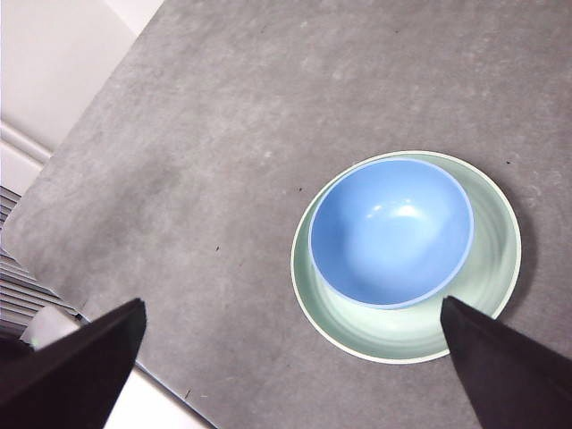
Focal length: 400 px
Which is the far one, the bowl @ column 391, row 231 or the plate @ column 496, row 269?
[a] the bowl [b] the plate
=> a
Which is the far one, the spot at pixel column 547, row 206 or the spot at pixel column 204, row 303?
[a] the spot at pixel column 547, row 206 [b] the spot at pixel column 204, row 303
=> b
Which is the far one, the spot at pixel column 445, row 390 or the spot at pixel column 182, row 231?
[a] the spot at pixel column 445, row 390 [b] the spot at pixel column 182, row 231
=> b
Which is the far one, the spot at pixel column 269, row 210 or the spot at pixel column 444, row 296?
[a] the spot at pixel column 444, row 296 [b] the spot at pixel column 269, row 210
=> b
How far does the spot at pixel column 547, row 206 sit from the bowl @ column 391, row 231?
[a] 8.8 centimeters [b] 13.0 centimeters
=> b
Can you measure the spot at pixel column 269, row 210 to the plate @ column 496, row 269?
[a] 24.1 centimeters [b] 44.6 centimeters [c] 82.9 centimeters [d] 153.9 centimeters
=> a
